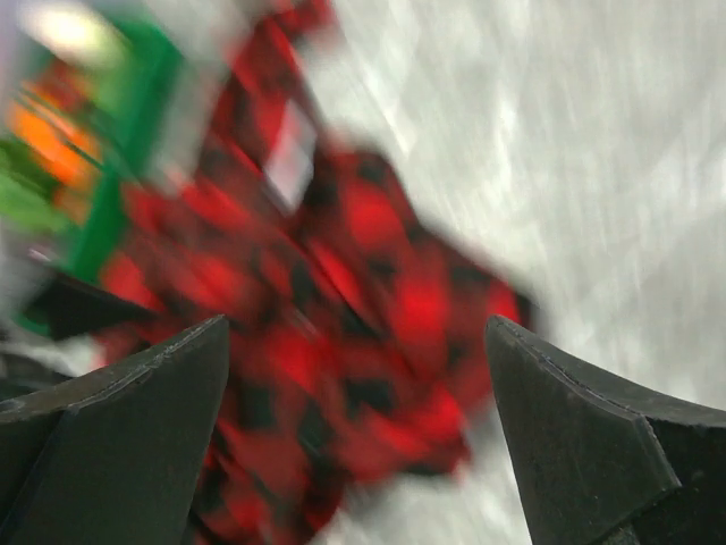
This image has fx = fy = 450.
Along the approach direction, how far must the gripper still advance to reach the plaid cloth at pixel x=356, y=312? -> 103 millimetres
